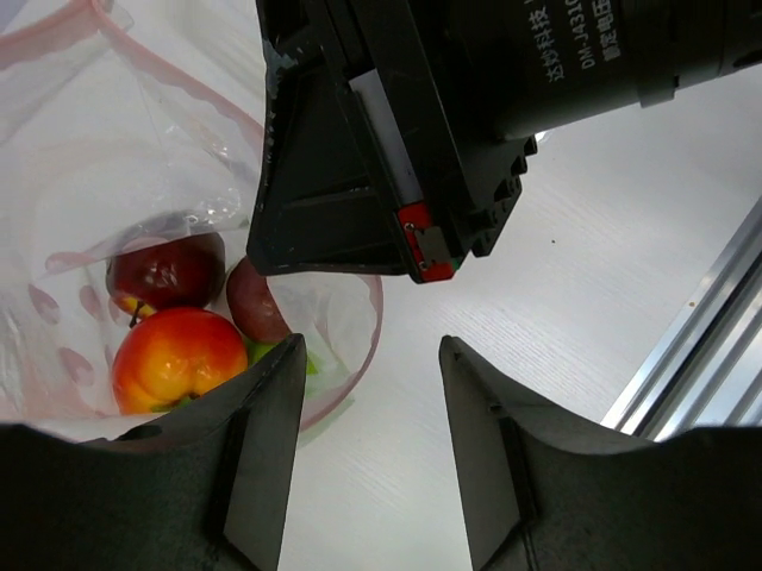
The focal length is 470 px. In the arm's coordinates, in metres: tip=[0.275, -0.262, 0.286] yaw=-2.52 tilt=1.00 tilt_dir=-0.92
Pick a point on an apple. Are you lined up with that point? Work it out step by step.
Apple: pixel (181, 273)
Where the gripper would land if lowered vertically: (394, 351)
Offset right in the picture ≈ -0.153 m
Offset up in the picture ≈ 0.056 m
Picture right, in the arm's axes = (cos(yaw), sin(yaw)) = (cos(-2.52), sin(-2.52)) = (-0.813, -0.582)
Picture up, in the arm's axes = (-sin(yaw), cos(yaw)) = (0.582, -0.813)
Move = offset right × picture right + offset up × picture up = -0.153 × (-0.813, -0.582) + 0.056 × (0.582, -0.813) = (0.157, 0.044) m
Target = tip + move = (0.275, -0.262) + (0.157, 0.044) = (0.432, -0.218) m
Length of the move = √(0.157² + 0.044²) = 0.163 m
Lined up (within 0.02 m)? 0.163 ≥ 0.02, so no
